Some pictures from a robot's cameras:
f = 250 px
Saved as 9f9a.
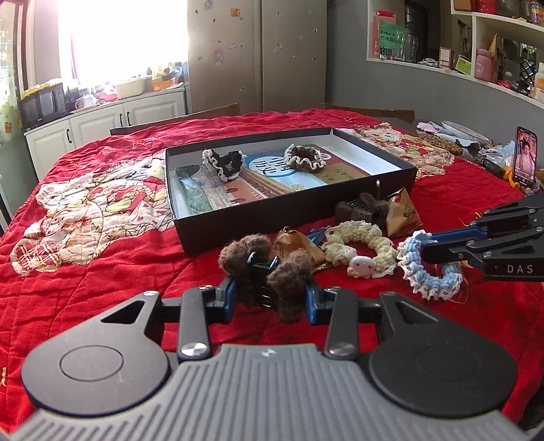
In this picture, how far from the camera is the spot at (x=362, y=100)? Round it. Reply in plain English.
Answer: I'd estimate 137 cm.
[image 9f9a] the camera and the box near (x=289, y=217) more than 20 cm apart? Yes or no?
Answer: yes
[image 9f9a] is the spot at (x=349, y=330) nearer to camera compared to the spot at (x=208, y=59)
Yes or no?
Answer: yes
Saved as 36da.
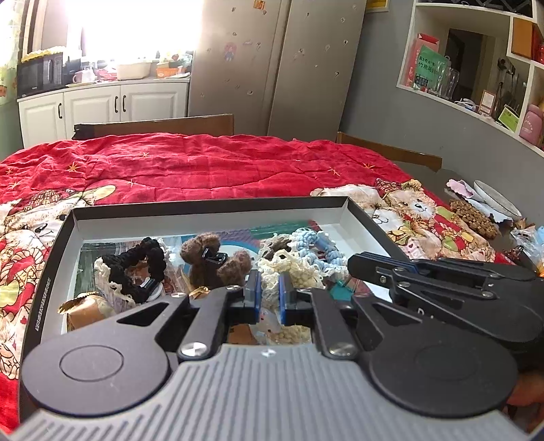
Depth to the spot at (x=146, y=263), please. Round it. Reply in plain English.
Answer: Roughly 19 cm.
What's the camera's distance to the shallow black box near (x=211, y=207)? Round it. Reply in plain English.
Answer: That's 25 cm.
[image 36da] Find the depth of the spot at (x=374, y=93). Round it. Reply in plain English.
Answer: It's about 124 cm away.
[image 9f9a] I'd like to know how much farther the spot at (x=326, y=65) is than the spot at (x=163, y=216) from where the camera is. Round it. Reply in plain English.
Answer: Around 127 cm deeper.
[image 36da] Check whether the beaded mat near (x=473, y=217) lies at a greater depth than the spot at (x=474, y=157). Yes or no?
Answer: no
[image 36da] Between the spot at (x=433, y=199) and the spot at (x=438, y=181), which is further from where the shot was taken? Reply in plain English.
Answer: The spot at (x=438, y=181) is the more distant one.
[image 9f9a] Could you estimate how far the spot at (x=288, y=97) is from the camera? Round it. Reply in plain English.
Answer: About 151 cm.
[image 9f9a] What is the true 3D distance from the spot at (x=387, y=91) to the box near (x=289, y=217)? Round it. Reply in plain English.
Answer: Somewhere around 131 cm.
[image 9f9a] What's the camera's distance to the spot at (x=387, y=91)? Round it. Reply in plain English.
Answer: 117 cm.
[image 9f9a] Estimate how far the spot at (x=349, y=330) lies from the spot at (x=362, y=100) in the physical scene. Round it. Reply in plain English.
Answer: Looks like 159 cm.
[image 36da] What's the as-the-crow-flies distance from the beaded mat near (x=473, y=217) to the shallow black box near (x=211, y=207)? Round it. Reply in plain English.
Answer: That's roughly 57 cm.
